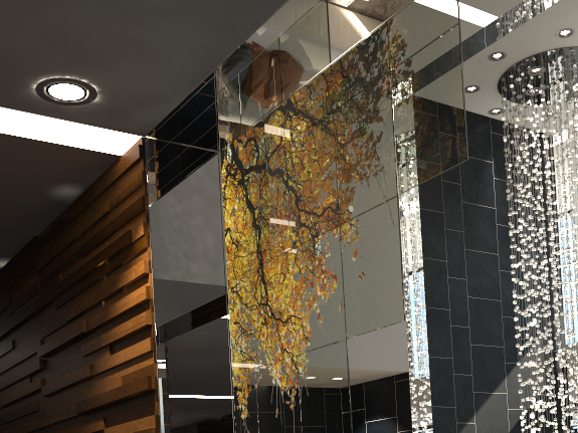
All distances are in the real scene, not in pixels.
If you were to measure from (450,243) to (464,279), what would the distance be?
442 millimetres

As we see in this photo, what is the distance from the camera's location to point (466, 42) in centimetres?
952

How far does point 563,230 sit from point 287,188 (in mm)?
5210

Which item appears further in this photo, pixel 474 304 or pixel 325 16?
pixel 474 304

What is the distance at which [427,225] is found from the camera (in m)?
10.1

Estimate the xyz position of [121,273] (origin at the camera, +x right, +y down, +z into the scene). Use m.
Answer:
(-0.65, 0.22, 3.49)

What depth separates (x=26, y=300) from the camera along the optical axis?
14.9 feet

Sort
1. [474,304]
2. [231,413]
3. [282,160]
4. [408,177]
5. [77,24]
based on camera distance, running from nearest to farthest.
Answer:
[77,24] → [231,413] → [408,177] → [282,160] → [474,304]

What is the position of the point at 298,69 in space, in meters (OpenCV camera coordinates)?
(0.03, -0.44, 3.00)

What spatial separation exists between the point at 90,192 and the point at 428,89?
1.49 metres

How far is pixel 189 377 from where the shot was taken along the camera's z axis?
10.5 feet

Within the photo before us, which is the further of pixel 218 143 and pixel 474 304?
pixel 474 304

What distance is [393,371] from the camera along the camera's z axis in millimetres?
9312

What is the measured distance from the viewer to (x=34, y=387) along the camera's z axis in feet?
14.1

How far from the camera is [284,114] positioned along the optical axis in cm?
502

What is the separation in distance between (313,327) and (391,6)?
2.16 meters

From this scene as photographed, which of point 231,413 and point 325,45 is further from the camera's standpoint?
point 231,413

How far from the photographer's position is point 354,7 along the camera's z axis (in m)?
2.68

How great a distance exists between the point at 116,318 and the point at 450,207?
7382mm

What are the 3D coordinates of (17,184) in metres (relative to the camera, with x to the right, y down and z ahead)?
(-1.10, -0.11, 3.81)

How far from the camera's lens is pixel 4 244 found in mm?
4550

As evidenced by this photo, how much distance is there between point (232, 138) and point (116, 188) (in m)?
0.51

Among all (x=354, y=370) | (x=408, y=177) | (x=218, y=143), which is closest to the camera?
(x=218, y=143)
